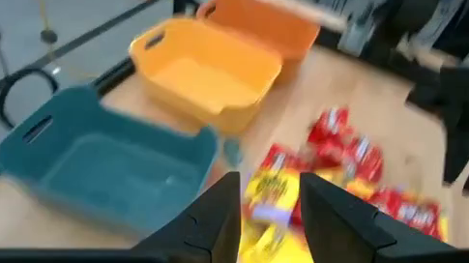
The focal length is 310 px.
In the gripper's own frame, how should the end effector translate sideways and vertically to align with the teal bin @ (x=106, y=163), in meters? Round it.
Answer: left by 0.18 meters, down by 0.12 meters
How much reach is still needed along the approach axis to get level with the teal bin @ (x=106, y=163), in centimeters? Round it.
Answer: about 26 centimeters
